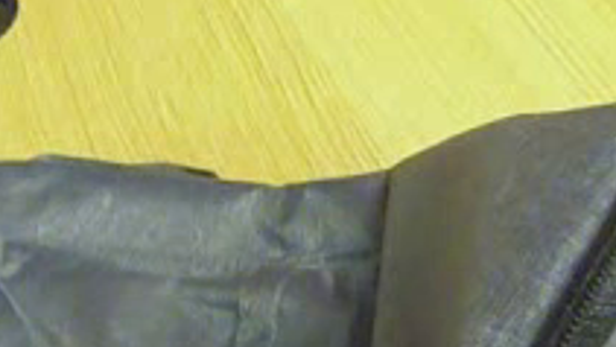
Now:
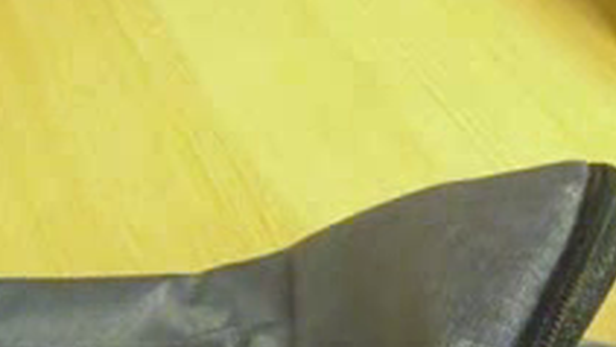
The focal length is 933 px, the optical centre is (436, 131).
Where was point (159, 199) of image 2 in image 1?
[207, 79]
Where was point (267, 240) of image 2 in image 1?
[321, 130]
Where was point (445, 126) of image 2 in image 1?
[510, 21]
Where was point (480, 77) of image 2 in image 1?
out of view
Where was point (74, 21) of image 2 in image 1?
out of view
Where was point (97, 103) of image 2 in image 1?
out of view
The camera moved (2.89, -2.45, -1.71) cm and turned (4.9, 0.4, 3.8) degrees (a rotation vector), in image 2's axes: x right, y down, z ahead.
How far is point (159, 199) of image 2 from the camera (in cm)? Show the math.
Match in image 1: (207, 79)
Lens distortion: too large to triangulate
Estimated depth: about 50.5 cm
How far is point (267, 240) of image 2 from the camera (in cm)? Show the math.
Match in image 1: (321, 130)
Lens distortion: too large to triangulate
Estimated depth: about 48.5 cm
